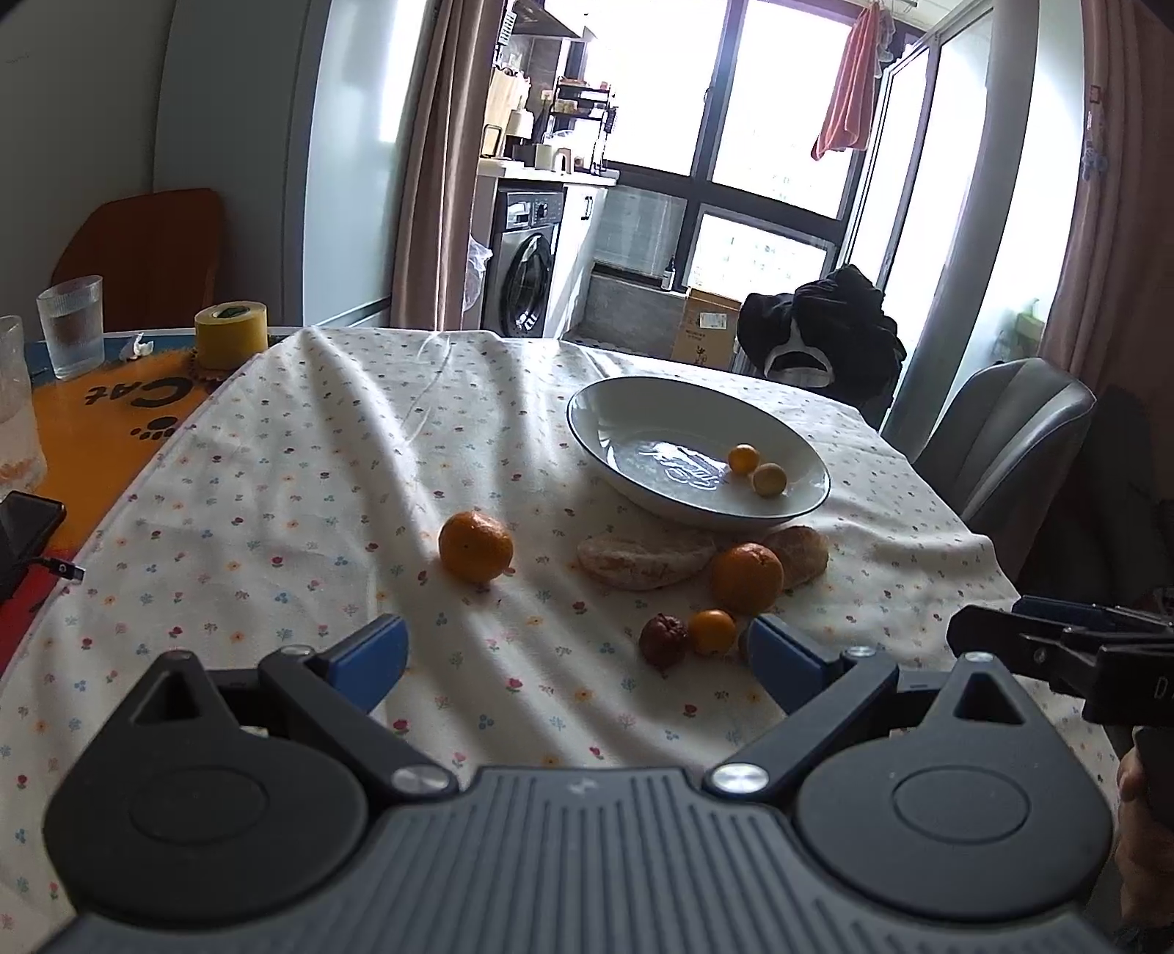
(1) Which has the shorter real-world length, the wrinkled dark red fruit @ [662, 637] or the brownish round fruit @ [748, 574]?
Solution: the wrinkled dark red fruit
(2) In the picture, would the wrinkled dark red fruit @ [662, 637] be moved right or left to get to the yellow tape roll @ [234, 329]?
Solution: left
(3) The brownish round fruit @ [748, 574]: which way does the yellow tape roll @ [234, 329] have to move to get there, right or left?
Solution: right
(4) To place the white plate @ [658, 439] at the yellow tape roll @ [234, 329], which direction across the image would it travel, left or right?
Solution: left
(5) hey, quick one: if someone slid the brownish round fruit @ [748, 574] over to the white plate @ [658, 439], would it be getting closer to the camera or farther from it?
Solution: farther
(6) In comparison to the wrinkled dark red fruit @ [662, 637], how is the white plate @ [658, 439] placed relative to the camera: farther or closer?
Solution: farther
